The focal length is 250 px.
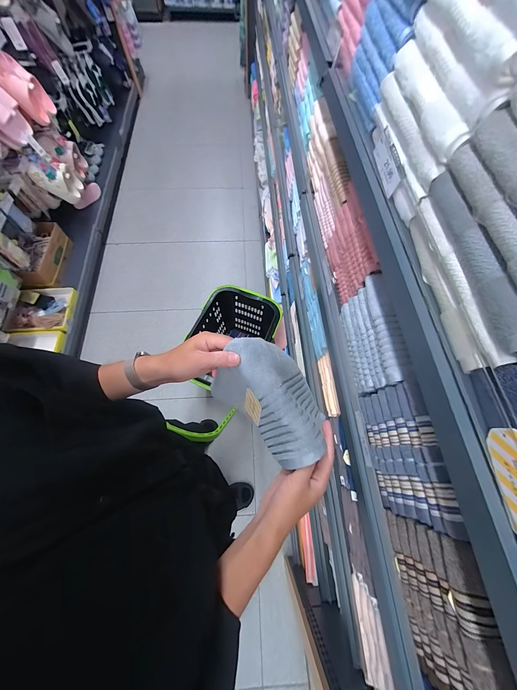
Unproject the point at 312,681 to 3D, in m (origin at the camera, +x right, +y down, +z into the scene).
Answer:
(0.227, 1.406, 1.034)

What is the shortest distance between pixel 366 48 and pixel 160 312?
153.8 cm

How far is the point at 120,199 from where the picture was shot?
202.0cm

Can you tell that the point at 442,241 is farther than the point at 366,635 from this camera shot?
No

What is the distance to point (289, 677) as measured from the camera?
1057 mm

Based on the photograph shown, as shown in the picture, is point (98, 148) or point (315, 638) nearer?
point (315, 638)

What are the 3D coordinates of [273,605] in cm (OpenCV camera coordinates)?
(7.1, 123.9, 117.4)

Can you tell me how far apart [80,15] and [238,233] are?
5.308 ft

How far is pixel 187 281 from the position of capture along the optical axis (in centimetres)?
179.3

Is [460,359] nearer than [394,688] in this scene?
Yes

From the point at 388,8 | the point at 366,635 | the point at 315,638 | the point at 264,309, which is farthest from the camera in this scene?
the point at 264,309

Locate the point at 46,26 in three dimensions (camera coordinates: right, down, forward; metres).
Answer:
(-1.218, -1.834, 1.424)

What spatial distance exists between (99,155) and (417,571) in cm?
286.0

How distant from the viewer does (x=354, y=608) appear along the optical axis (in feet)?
2.048

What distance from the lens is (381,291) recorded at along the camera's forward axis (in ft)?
1.426

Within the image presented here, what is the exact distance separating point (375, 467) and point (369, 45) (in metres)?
0.716

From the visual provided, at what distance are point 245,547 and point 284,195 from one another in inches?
54.70

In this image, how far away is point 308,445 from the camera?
0.313 metres

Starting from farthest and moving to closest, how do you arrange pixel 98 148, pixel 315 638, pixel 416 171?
pixel 98 148 > pixel 315 638 > pixel 416 171

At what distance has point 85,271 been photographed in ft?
5.526

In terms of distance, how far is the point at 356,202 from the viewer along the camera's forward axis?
0.477m

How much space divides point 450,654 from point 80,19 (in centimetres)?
313.3

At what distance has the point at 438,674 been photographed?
319 mm
